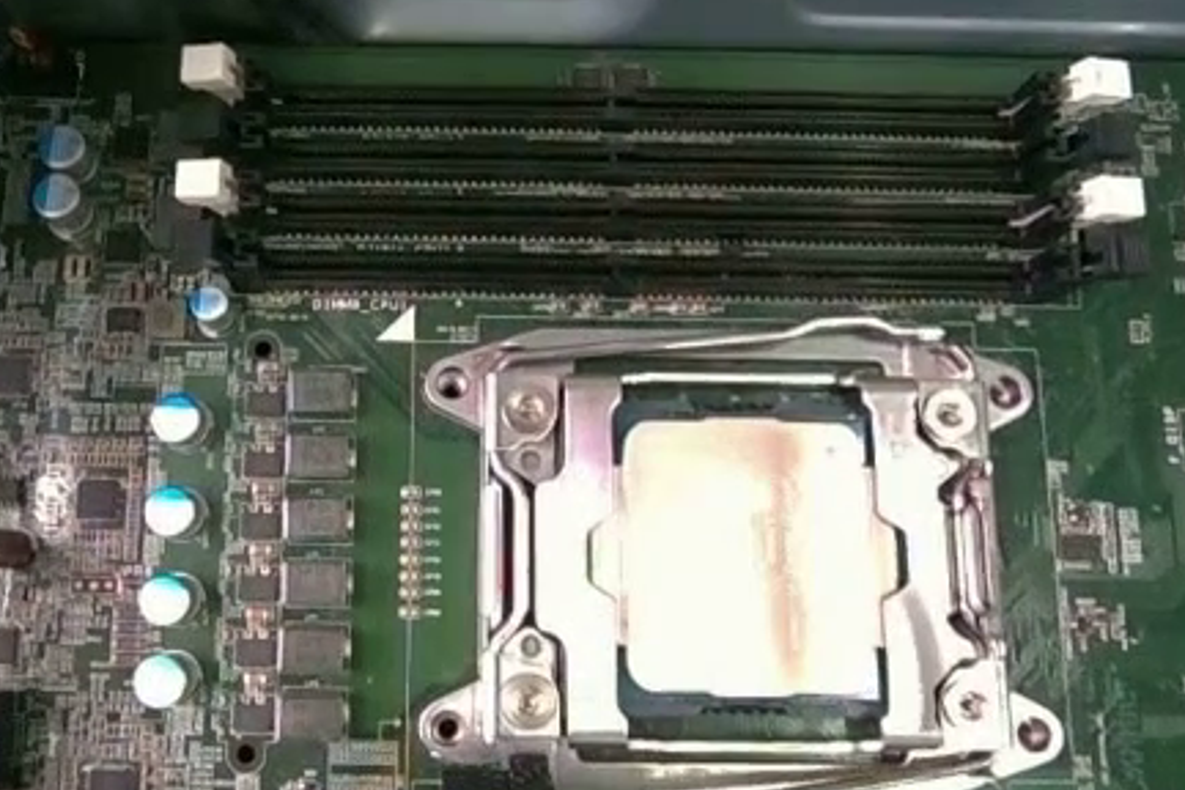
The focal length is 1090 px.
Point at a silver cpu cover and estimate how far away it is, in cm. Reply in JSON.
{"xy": [736, 528], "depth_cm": 17.2}
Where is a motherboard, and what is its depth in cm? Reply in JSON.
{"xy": [371, 377], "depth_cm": 18.4}
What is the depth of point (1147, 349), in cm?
18.6
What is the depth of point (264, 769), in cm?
17.2
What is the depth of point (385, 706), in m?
0.174
